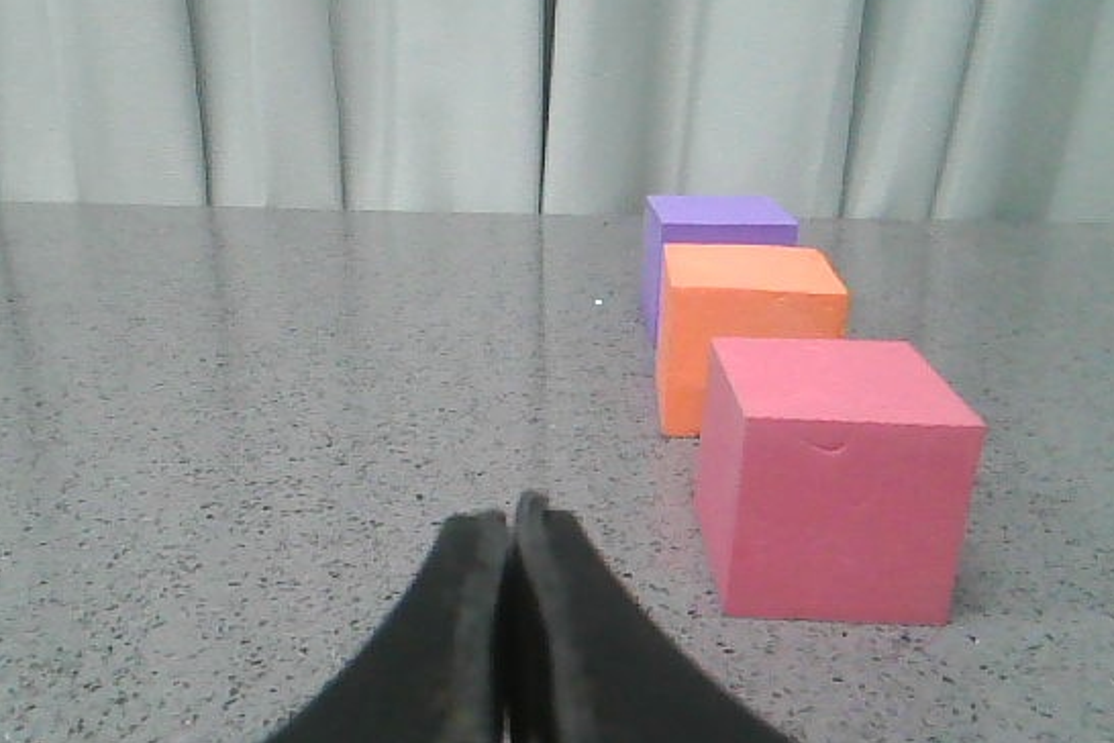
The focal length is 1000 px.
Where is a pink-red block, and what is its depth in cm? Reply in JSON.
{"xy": [839, 443], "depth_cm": 25.8}
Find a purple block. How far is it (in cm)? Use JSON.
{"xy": [743, 219], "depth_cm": 46.2}
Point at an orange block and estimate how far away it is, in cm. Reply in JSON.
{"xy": [721, 290], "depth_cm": 36.2}
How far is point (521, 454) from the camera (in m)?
0.37
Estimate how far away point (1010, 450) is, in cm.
38.0
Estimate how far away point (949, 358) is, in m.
0.47
